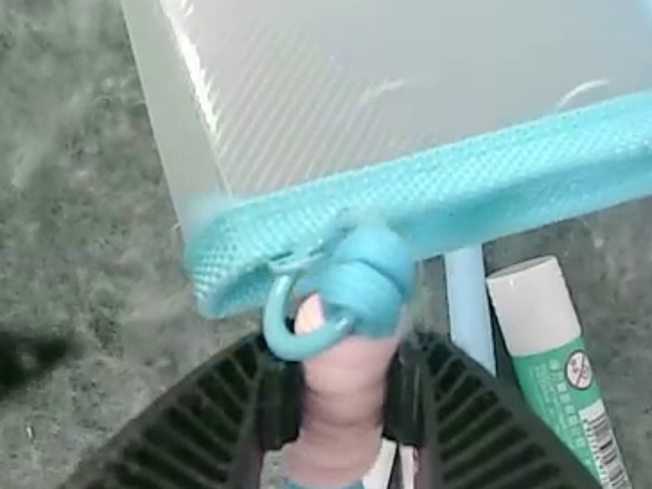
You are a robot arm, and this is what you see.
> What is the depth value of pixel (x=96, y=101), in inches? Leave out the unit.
8.6
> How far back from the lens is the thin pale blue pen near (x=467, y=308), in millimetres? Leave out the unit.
214
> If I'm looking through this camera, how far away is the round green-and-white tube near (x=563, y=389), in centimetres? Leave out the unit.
20.5
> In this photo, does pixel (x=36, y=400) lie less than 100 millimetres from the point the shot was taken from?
No.
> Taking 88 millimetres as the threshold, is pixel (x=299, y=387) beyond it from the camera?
Yes.
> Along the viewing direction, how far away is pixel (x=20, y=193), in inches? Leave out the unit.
8.6
